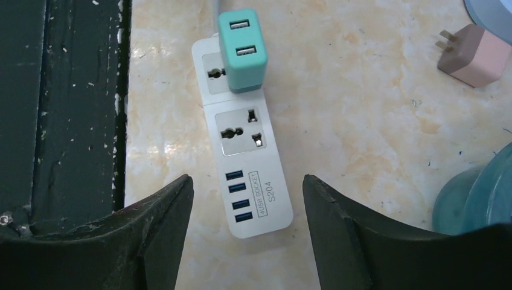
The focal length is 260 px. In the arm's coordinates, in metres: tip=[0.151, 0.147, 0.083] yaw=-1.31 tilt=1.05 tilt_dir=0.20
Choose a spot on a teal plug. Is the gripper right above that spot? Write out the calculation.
Teal plug: at (240, 36)
Where the gripper would land: (243, 185)
Gap right in the image: about -0.007 m
Gap up in the image: about 0.090 m
Image right, in the arm's axes = (cos(yaw), sin(yaw)) = (cos(-1.31), sin(-1.31)) = (0.258, -0.966)
Image up, in the arm's axes = (-sin(yaw), cos(yaw)) = (0.966, 0.258)
Move = gap right * image right + gap up * image up = -0.007 * (0.258, -0.966) + 0.090 * (0.966, 0.258) = (0.085, 0.030) m
Target = tip + move = (0.151, 0.147) + (0.085, 0.030) = (0.236, 0.177) m
Length of the move = sqrt(0.085^2 + 0.030^2) = 0.090 m
Lined up (within 0.02 m)? 0.090 >= 0.02, so no
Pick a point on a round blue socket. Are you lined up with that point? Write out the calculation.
Round blue socket: at (489, 12)
Where the gripper would land: (243, 185)
Gap right in the image: about 0.237 m
Gap up in the image: about 0.167 m
Image right, in the arm's axes = (cos(yaw), sin(yaw)) = (cos(-1.31), sin(-1.31)) = (0.258, -0.966)
Image up, in the arm's axes = (-sin(yaw), cos(yaw)) = (0.966, 0.258)
Move = gap right * image right + gap up * image up = 0.237 * (0.258, -0.966) + 0.167 * (0.966, 0.258) = (0.222, -0.186) m
Target = tip + move = (0.151, 0.147) + (0.222, -0.186) = (0.373, -0.039) m
Length of the move = sqrt(0.222^2 + (-0.186)^2) = 0.290 m
Lined up (within 0.02 m)? 0.290 >= 0.02, so no
